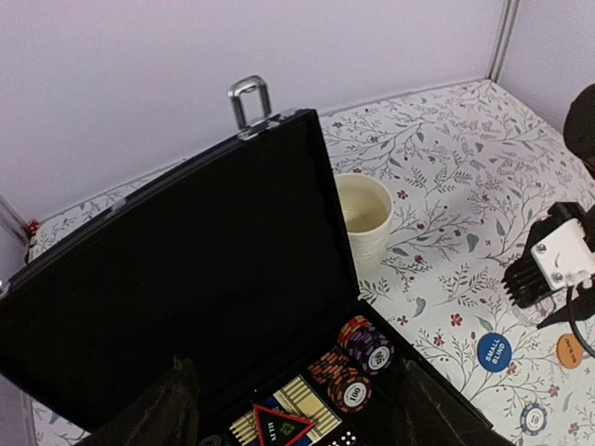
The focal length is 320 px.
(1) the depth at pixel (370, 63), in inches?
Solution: Somewhere near 22.2 in.
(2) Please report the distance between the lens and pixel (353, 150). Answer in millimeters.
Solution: 520 mm, roughly.
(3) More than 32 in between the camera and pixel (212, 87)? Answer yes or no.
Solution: no
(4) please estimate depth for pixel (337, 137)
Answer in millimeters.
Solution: Somewhere near 542 mm.
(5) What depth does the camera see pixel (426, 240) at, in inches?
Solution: Looks like 15.9 in.
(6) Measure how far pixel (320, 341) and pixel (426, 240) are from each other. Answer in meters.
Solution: Just about 0.207 m.
